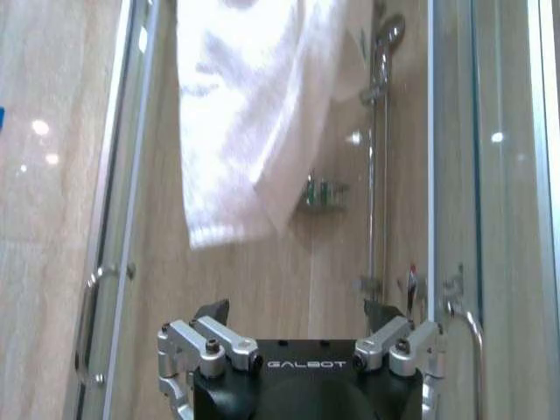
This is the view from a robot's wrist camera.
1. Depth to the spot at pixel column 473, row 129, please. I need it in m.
About 0.425 metres.
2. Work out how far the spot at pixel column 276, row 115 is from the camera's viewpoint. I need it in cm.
About 29.6 centimetres.
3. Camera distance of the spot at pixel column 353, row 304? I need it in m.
About 1.075 metres.
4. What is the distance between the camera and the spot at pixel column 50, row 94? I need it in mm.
About 821 millimetres.
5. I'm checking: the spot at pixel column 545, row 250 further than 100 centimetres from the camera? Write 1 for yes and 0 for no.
0
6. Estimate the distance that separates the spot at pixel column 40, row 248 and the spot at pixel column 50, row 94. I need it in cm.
About 33.0 centimetres.
